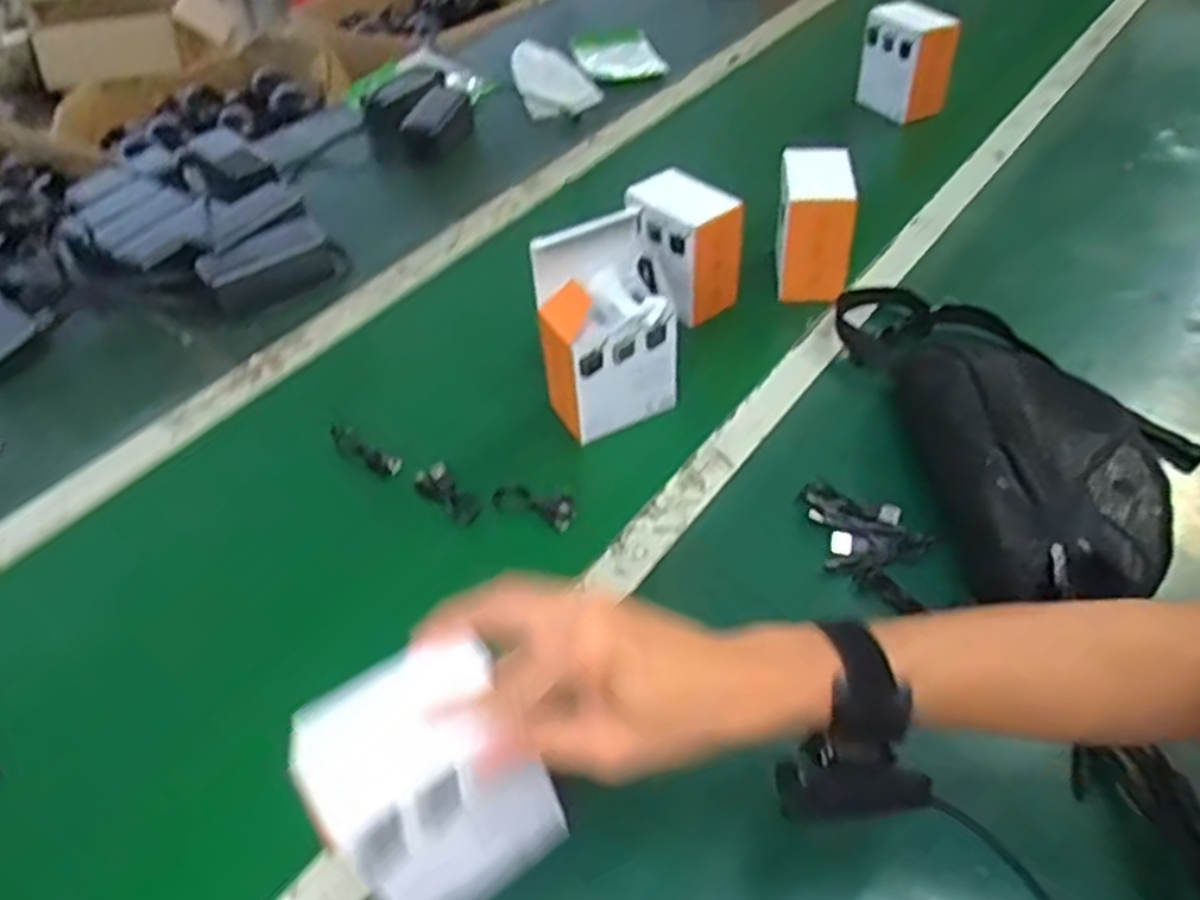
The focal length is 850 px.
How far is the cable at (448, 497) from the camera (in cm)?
72.8
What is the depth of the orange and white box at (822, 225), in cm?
89.6
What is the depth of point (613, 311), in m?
0.70
